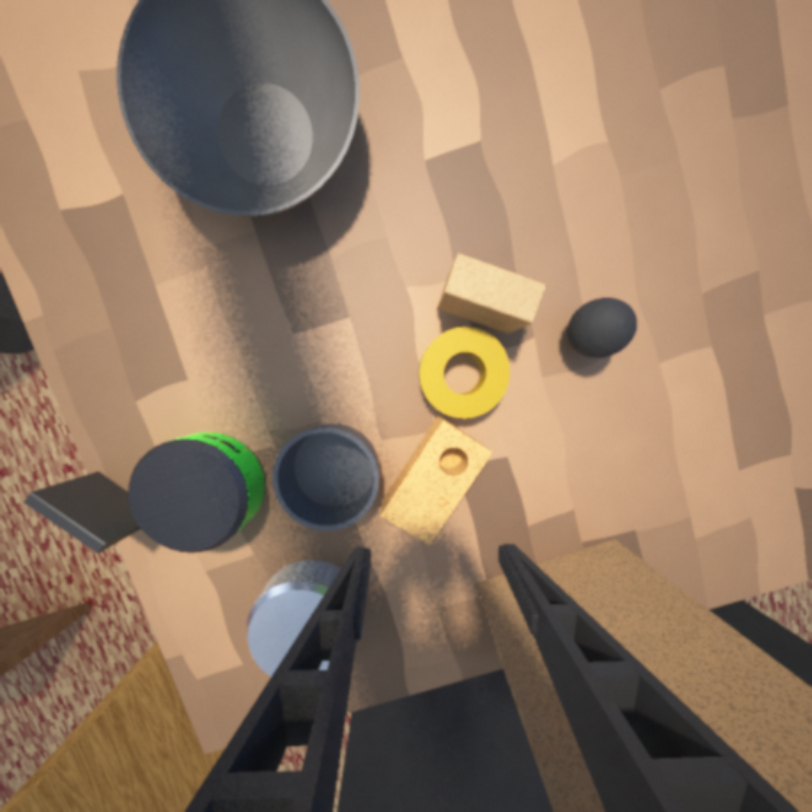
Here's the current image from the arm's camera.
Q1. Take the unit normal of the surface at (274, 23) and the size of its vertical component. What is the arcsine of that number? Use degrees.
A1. 49

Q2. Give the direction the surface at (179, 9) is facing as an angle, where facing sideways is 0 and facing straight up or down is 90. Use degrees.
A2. 38

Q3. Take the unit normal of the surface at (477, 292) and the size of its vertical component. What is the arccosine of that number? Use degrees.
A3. 0

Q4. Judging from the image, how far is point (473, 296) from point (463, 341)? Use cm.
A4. 3.6

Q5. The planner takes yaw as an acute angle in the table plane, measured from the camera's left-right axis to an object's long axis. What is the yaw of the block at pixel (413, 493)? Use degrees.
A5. 57

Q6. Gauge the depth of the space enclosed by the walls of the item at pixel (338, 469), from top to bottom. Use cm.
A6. 2.8

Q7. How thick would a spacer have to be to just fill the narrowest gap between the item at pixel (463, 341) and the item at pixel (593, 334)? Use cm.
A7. 4.8

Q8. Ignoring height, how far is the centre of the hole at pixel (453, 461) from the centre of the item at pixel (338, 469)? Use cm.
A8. 9.3

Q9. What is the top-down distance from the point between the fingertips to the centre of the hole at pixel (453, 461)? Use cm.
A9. 2.7

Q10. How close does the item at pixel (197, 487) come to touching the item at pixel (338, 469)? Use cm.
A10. 1.9

